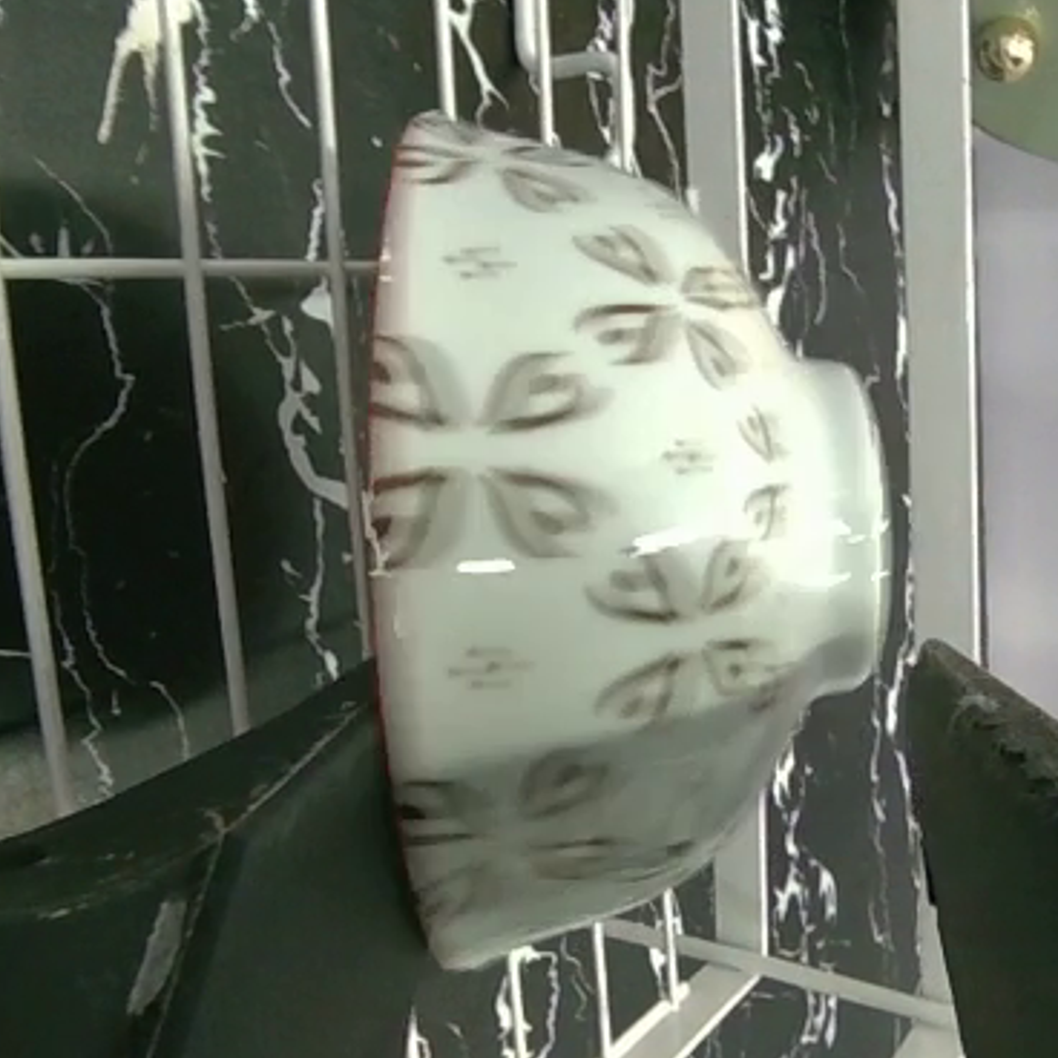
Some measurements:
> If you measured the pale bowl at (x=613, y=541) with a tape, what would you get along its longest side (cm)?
8.7 cm
